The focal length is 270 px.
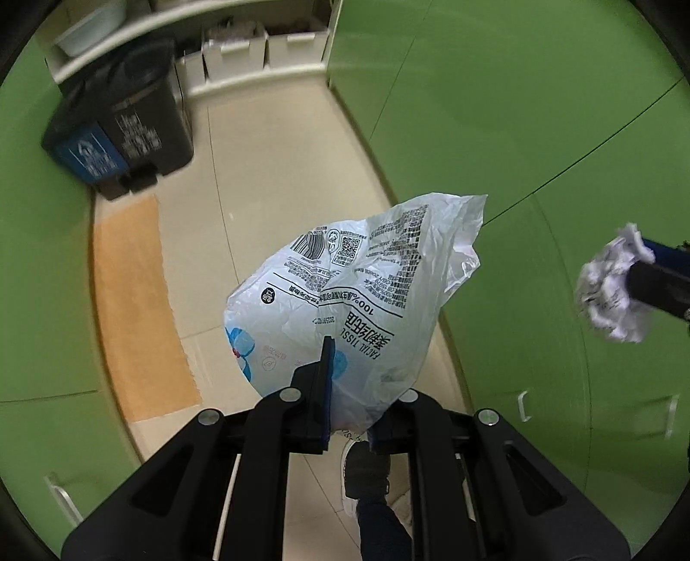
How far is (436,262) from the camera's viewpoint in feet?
0.310

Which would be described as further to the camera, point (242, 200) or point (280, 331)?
point (242, 200)

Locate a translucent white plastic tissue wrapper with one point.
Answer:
(358, 298)

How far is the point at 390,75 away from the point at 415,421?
68.1 cm

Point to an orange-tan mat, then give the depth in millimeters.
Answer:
(134, 302), 546 millimeters

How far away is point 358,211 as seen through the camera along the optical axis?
72.2cm

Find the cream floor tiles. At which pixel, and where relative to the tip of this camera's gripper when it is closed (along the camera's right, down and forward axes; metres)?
(276, 173), offset (-0.195, -0.339, 0.574)

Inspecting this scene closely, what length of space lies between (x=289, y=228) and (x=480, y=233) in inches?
18.17

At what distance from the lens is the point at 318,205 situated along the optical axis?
704 mm

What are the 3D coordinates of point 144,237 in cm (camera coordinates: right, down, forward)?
(-56.8, -11.7, 58.9)

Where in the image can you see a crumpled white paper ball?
(613, 294)

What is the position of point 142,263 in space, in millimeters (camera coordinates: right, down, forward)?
(-553, -42, 574)

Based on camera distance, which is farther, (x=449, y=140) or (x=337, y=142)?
(x=337, y=142)

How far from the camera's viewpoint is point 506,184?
345 millimetres

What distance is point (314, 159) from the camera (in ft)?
2.418

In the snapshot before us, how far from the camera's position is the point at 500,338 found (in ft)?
1.535

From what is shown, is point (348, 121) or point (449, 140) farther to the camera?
point (348, 121)

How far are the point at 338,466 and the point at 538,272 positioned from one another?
624 mm

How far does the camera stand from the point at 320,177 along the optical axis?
726mm

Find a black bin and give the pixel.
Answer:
(130, 125)

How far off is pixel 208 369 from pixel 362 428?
612 mm

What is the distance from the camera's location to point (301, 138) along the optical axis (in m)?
0.748
